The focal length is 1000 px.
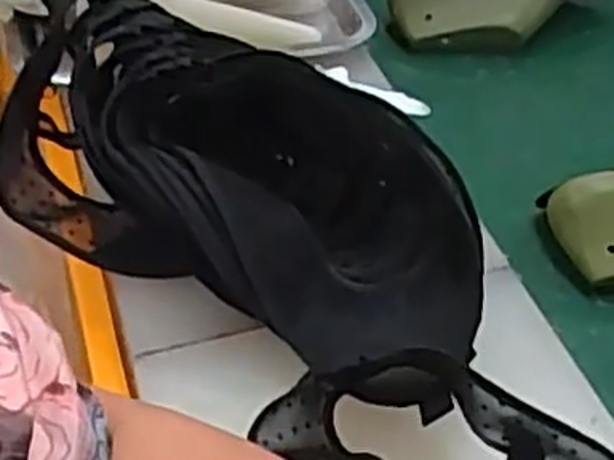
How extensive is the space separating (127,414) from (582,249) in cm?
40.3

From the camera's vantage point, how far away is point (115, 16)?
678 millimetres

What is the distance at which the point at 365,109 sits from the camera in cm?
62.3

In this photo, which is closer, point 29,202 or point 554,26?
point 29,202

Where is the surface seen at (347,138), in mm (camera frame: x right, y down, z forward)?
(27, -59, 645)

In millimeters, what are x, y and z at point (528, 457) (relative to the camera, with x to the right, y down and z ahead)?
(113, 116, 505)

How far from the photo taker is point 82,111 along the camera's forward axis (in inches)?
24.56

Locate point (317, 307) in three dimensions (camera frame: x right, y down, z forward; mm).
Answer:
(6, 44, 575)

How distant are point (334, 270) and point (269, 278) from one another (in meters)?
0.053

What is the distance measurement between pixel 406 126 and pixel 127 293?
200 mm

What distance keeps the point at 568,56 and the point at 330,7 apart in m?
0.229

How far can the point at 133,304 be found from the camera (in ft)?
2.049

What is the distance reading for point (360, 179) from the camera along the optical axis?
658 millimetres

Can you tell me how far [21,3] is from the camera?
824 mm

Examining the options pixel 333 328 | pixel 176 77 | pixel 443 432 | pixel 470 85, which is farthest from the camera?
pixel 470 85

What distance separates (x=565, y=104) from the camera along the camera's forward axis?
857 millimetres

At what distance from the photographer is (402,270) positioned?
599 millimetres

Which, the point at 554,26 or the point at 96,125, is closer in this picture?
the point at 96,125

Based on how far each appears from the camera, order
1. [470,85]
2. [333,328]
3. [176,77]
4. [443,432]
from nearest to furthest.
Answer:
[443,432] < [333,328] < [176,77] < [470,85]

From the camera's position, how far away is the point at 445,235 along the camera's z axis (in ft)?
1.935

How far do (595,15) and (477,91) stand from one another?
19.1 cm

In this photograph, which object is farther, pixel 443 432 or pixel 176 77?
pixel 176 77

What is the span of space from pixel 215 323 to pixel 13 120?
0.624 feet
